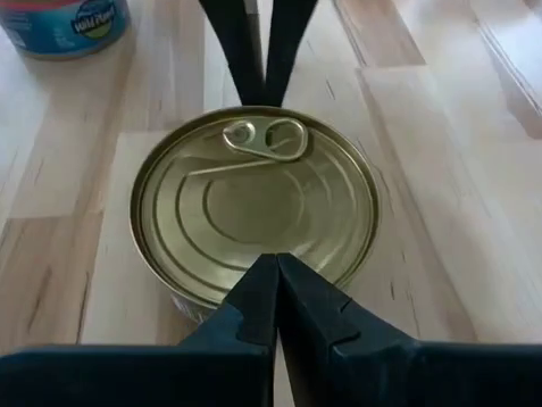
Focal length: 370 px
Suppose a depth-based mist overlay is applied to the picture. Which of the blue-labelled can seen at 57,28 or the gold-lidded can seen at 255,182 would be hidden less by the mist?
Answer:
The gold-lidded can
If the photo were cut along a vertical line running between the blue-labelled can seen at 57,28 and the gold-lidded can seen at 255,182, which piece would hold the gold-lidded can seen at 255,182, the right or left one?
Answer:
Right
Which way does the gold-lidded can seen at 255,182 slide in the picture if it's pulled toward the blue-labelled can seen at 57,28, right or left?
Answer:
Left
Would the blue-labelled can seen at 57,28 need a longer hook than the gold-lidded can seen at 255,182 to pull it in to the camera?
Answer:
Yes
